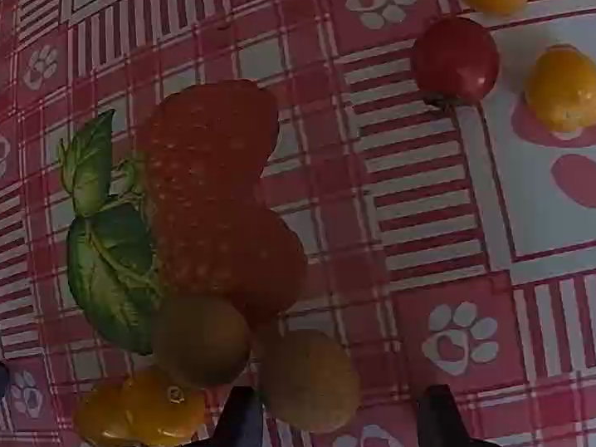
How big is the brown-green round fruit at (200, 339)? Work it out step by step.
True size: about 2.3 cm
Opposite edges: (200, 295), (200, 387)
Size in the image = 387 - 295 = 92 px
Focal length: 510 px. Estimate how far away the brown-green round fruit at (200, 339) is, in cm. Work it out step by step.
Distance = focal length * true size / size in the image = 510 * 2.3 / 92 = 12.8 cm
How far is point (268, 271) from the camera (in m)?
0.135
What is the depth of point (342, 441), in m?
0.131
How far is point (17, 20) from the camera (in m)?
0.164
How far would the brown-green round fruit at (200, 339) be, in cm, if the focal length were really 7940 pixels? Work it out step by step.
Distance = focal length * true size / size in the image = 7940 * 2.3 / 92 = 198.5 cm
